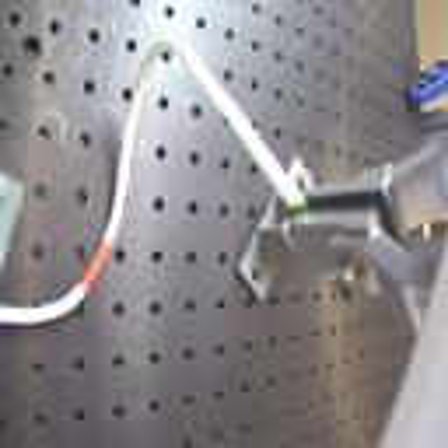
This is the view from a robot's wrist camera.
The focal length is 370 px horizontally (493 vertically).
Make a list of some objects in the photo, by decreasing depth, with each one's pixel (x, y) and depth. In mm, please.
1. blue plastic clamp: [435, 82], 400 mm
2. gray metal block: [12, 194], 171 mm

